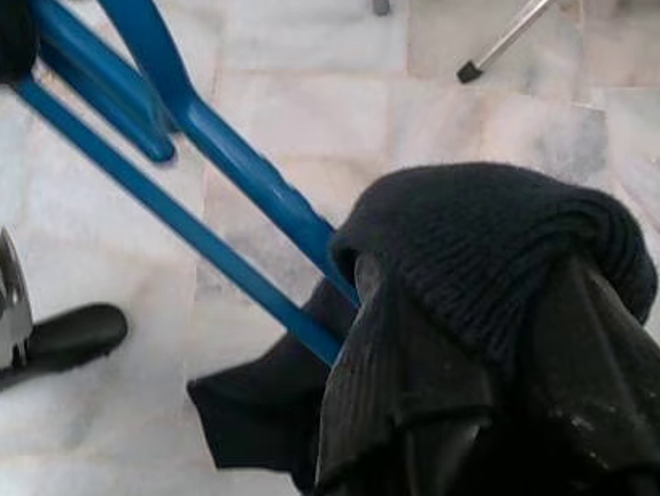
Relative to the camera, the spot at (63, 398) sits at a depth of 82.3 cm.
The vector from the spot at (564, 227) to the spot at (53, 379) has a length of 85.2 cm.
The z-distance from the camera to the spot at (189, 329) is 86.3 cm.
